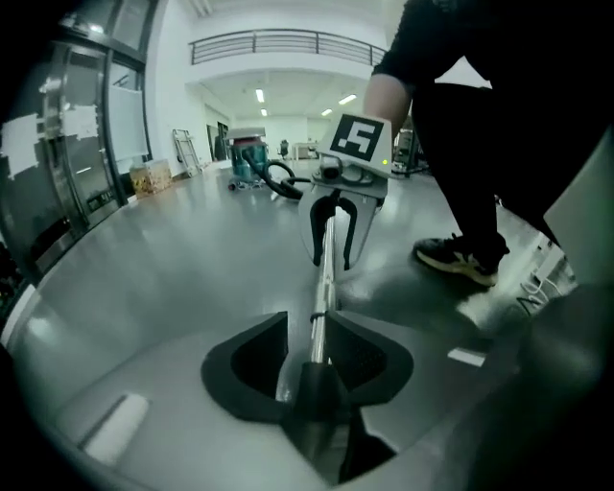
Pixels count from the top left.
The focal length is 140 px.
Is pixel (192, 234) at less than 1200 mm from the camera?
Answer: yes
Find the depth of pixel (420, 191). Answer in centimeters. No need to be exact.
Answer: I'd say 111 cm.
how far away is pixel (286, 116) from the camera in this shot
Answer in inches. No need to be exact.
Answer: 233 in.
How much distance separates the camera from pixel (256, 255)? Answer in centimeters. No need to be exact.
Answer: It's 40 cm away.
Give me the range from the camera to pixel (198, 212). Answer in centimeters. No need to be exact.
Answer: That's 71 cm.
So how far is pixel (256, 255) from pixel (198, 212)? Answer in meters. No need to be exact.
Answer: Roughly 0.61 m in a straight line.
